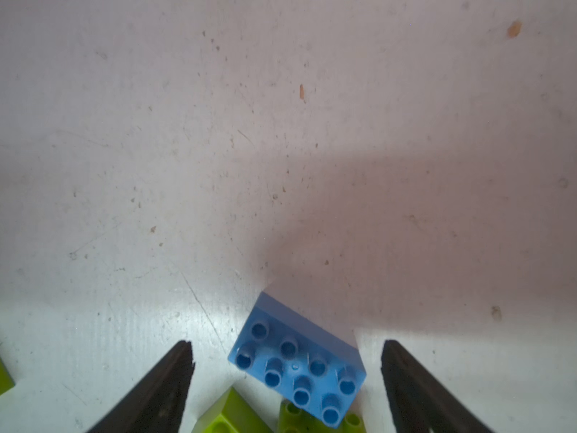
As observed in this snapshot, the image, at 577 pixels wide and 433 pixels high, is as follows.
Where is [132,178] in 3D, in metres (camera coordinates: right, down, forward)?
(-0.092, -0.021, 0.141)

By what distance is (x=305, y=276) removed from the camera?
0.138 m

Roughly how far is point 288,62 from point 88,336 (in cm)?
19.4

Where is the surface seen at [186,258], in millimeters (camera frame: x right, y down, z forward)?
(-60, 23, 142)

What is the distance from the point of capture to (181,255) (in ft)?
0.465

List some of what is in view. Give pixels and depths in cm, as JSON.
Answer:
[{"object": "blue brick", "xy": [298, 360], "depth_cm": 12.2}]

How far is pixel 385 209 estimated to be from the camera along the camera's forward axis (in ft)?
0.435

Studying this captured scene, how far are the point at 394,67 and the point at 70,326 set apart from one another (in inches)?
9.32

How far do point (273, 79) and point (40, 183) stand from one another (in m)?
0.152

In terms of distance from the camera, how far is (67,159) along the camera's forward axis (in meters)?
0.143

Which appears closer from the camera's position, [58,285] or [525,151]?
[525,151]

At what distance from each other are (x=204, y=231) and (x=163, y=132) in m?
0.058

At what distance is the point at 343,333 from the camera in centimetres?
13.9

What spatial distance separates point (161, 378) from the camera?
71 mm

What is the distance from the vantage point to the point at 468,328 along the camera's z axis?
133 millimetres

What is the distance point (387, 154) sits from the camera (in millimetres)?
131
